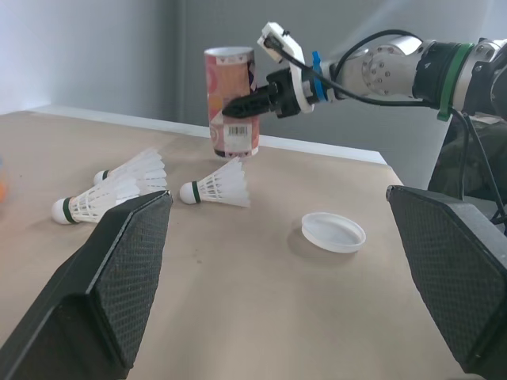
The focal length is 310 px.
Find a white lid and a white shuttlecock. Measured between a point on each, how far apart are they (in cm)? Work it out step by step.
White lid: pixel (333, 233), depth ≈ 33.5 cm
White shuttlecock: pixel (224, 186), depth ≈ 36.4 cm
Difference in the image plane ≈ 13.0 cm
Depth difference = 36.4 − 33.5 = 2.9 cm
Straight-line distance = √(difference in the image plane² + depth difference²) = √(13.0² + 2.9²) = 13.3 cm
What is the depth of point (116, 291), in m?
0.063
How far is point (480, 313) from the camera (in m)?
0.061
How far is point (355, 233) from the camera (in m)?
0.335
